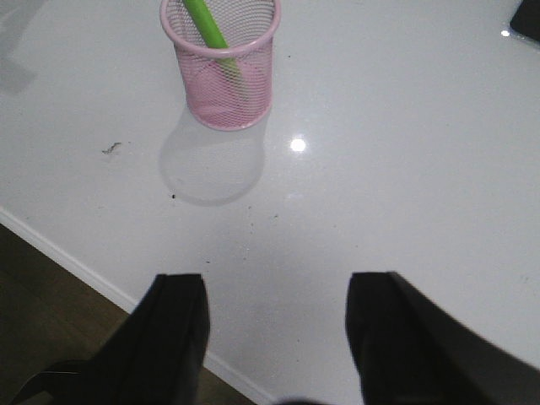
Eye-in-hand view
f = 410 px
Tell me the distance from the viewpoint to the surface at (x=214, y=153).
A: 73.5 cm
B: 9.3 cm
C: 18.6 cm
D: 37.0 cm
D
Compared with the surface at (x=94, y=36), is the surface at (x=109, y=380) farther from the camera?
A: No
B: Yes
A
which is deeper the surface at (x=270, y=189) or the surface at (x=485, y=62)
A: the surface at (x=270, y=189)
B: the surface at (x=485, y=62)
B
